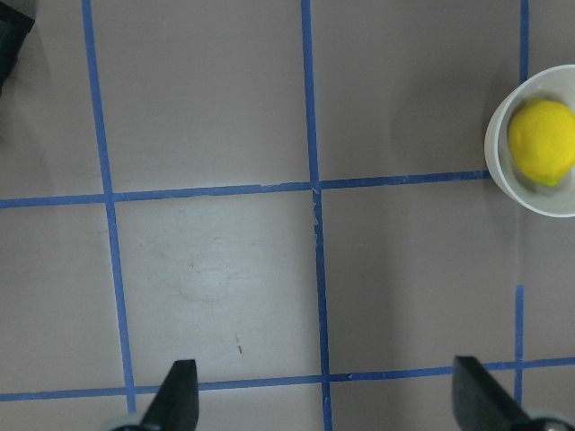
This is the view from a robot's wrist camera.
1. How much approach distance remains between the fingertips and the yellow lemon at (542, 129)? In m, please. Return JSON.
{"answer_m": 0.279}
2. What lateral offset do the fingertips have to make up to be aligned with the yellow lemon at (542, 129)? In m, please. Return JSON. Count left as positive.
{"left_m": -0.242}
